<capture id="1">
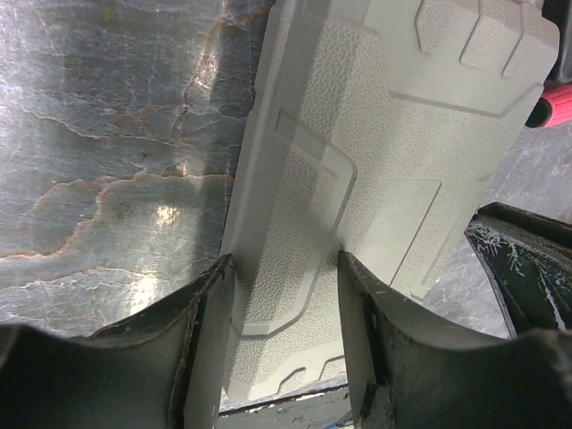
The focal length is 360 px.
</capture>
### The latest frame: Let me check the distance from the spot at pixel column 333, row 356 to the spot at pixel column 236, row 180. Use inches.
I get 4.3 in.

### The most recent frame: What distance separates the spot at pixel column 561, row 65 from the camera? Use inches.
Its depth is about 7.9 in.

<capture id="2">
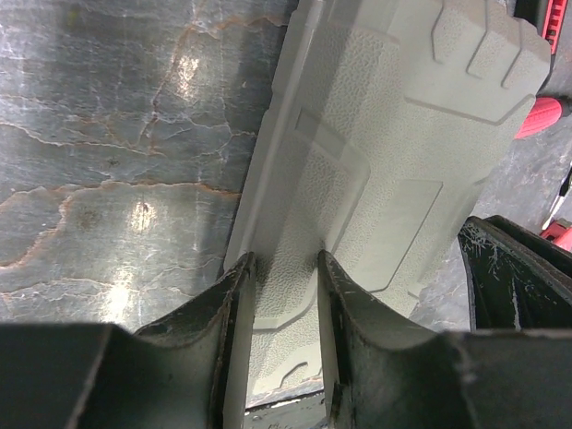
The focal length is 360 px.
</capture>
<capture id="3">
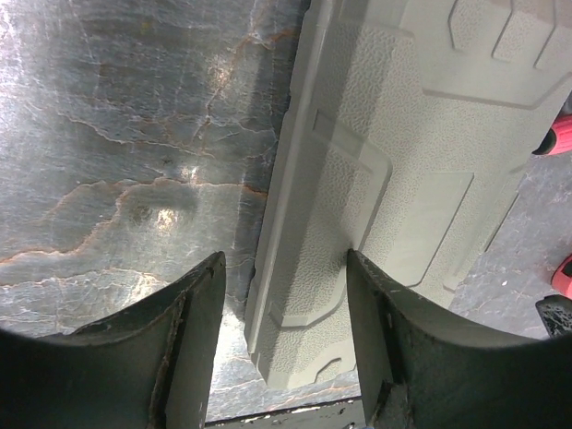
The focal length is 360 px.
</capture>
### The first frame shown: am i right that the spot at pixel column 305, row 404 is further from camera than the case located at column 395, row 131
Yes

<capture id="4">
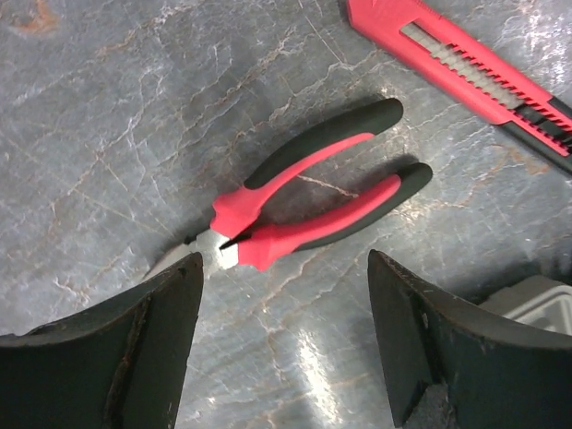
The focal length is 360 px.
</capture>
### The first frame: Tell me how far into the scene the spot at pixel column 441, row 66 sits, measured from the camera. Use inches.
4.7 in.

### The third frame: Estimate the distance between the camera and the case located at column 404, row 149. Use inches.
5.0 in from the camera.

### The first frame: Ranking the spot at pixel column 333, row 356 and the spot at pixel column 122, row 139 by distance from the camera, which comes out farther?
The spot at pixel column 333, row 356 is more distant.

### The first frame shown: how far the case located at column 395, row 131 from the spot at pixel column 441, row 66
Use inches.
Straight line: 1.0 in.

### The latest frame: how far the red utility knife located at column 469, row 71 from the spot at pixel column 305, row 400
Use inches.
Looks like 9.0 in.

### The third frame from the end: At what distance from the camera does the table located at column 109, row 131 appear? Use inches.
Roughly 5.0 in.

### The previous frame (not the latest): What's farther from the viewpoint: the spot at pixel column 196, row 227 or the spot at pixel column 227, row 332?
The spot at pixel column 227, row 332, by depth.

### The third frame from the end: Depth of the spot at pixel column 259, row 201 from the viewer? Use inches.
It's about 5.3 in away.

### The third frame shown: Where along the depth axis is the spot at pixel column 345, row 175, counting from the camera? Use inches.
Roughly 4.8 in.

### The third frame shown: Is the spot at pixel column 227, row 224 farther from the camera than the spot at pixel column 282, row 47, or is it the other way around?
The spot at pixel column 227, row 224 sits farther back.

